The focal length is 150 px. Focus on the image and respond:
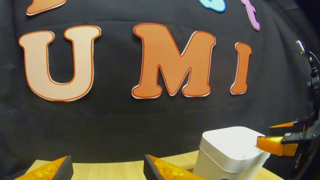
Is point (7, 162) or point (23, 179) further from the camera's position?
point (7, 162)

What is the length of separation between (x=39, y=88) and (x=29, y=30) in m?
0.251

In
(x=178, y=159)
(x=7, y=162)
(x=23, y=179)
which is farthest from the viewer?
(x=178, y=159)

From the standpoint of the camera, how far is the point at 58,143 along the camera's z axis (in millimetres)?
443

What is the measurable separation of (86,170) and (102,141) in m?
0.187

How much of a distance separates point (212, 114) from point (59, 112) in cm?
69.8

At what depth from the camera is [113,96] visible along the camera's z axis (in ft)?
1.625

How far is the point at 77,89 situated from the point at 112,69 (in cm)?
14.4

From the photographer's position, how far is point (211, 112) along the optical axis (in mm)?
708

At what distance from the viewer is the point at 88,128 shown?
1.582 feet

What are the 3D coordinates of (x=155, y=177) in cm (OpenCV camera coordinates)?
(0.3, 8.0, 10.0)

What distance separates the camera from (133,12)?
471 millimetres

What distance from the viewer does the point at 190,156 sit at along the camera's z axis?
0.719 metres

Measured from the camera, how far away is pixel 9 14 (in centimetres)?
25.3

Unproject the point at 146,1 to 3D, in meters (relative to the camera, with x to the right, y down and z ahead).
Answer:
(-0.016, -0.393, 0.484)

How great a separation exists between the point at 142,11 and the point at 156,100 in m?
0.391

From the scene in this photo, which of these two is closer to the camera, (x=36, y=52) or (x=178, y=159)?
(x=36, y=52)

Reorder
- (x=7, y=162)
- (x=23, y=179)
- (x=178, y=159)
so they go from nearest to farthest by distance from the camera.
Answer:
(x=23, y=179), (x=7, y=162), (x=178, y=159)

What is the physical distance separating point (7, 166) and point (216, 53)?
111.5 cm

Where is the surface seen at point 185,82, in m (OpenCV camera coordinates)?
(0.108, -0.035, 0.603)

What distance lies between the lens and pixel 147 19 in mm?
496

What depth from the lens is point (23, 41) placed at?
308 mm
